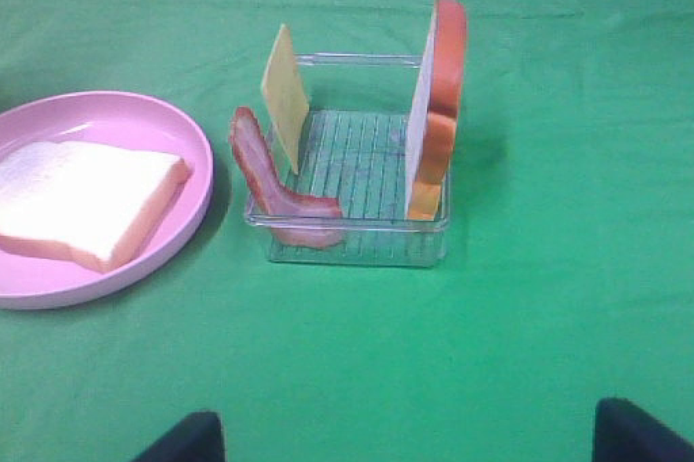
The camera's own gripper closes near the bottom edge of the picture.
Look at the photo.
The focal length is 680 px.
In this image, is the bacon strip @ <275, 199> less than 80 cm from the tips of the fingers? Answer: Yes
